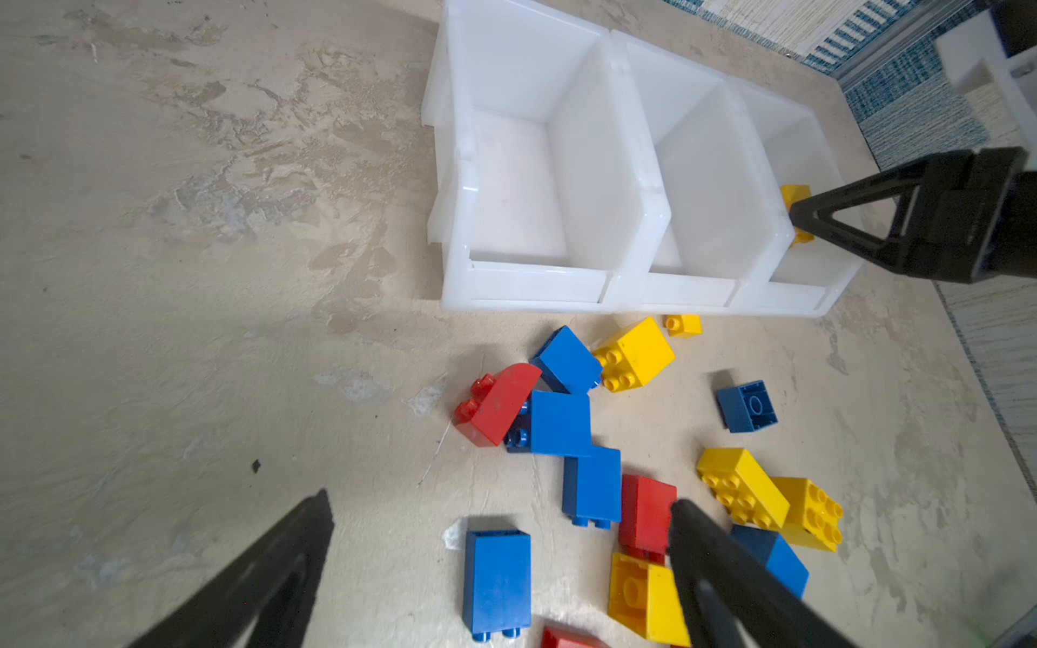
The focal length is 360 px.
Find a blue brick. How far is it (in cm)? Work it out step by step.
Position in the image: (498, 561)
Edges: (464, 586), (531, 586)
Span in pixels = 531 - 464 = 67 px
Actual span: about 3.5 cm
Depth = focal length * actual span / span in pixels = 360 * 3.5 / 67 = 18.8 cm
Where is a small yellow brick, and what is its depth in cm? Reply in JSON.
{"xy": [635, 354], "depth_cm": 24.0}
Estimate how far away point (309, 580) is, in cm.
8.6
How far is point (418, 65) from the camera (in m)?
0.29
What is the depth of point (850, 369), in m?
0.38
